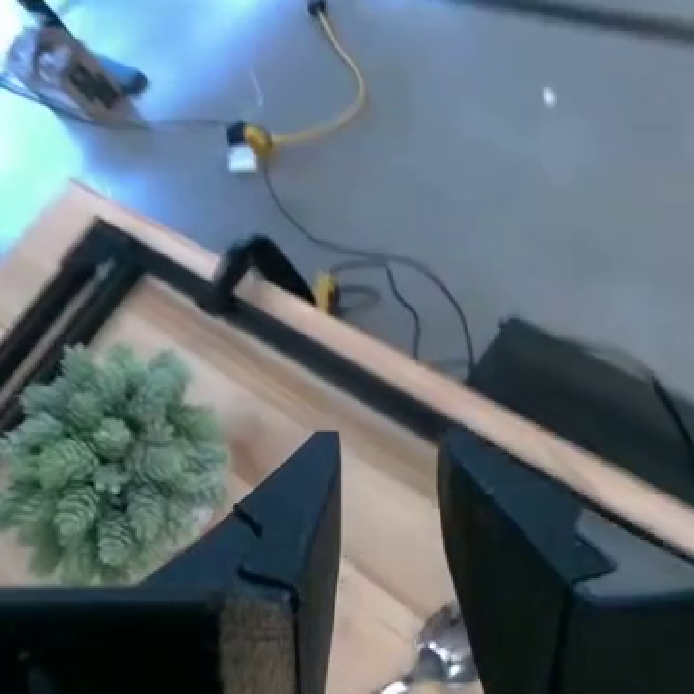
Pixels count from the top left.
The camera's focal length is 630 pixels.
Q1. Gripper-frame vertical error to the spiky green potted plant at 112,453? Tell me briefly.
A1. You'd move 12.9cm down.

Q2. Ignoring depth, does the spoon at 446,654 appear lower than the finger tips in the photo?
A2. Yes.

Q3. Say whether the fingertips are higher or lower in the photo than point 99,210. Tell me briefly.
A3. The fingertips are lower in the photo.

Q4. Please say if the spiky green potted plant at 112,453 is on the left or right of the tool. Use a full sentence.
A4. Relative to the gripper, the spiky green potted plant at 112,453 is on the left.

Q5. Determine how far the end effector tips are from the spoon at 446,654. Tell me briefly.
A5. The spoon at 446,654 lies roughly 31.3cm from the fingertips.

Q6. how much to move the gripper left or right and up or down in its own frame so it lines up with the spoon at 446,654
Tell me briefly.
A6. Move 5.4cm right and 24.4cm down.

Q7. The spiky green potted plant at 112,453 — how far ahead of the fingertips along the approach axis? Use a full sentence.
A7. Depth-wise, along the approach, the spiky green potted plant at 112,453 lies in front of the fingers by 22.2cm.

